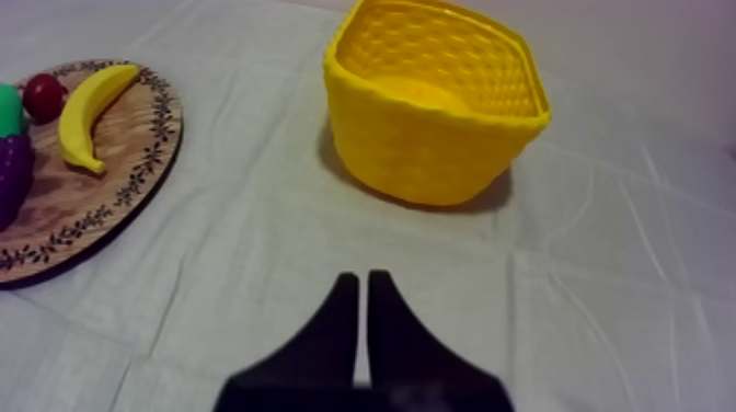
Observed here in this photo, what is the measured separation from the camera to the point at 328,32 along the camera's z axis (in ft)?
1.789

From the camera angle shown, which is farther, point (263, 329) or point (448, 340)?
point (448, 340)

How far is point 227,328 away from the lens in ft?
0.845

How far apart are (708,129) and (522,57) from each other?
1.782 ft

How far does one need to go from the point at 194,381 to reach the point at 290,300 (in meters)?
0.087

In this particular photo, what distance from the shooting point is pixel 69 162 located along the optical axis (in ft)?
1.026

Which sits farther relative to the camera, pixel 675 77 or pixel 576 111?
pixel 675 77

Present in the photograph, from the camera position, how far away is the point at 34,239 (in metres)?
0.252

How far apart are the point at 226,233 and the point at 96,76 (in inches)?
9.15

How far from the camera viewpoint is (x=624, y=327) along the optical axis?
12.48 inches

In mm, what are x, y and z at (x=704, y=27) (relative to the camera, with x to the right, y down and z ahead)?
(549, -304, 519)

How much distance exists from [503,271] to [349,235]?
0.417 ft

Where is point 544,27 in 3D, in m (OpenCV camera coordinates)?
(0.255, -0.279, 0.585)

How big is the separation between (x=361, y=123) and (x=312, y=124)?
0.119 metres

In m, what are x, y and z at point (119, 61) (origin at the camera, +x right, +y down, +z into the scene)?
(-0.302, -0.169, 0.406)

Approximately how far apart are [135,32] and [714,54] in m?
0.928

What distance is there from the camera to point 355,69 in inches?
16.22

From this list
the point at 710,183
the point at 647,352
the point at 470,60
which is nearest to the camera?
the point at 647,352

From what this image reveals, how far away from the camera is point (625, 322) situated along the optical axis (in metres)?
0.321

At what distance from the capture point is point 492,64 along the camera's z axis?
1.445 ft

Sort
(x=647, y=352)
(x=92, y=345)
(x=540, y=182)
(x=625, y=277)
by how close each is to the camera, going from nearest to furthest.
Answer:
(x=92, y=345)
(x=647, y=352)
(x=625, y=277)
(x=540, y=182)

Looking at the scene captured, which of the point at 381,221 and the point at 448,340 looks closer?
the point at 448,340

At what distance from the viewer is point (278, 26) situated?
53.3cm
